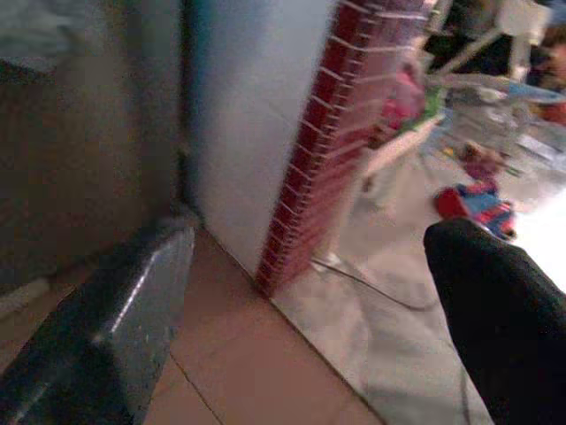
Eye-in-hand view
[request] between the surface at x=201, y=346 and the surface at x=370, y=282 which is further from camera
[reply] the surface at x=370, y=282
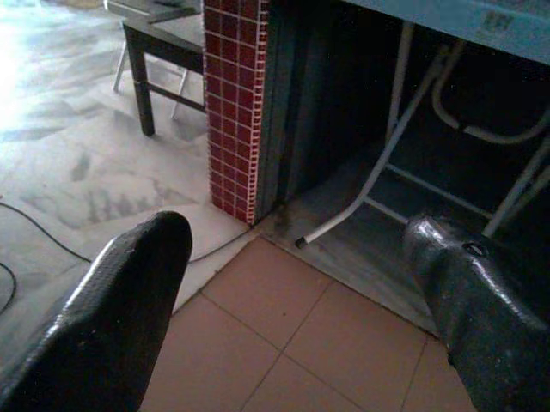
[request] between the surface at x=168, y=204 and the surface at x=473, y=272 which is further from camera
[reply] the surface at x=168, y=204
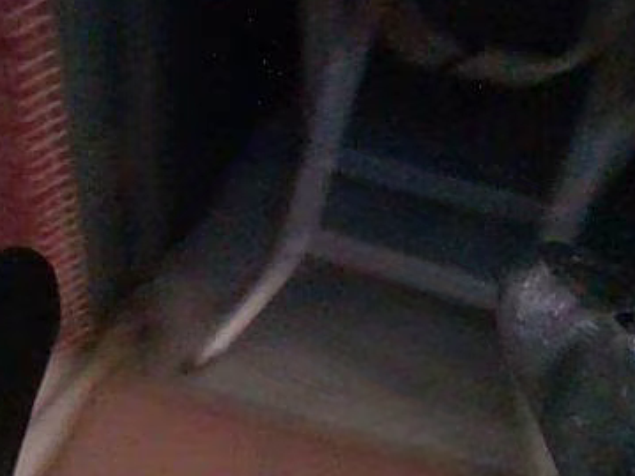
[request] between the surface at x=324, y=80 and the surface at x=22, y=50 which is further from camera
[reply] the surface at x=324, y=80
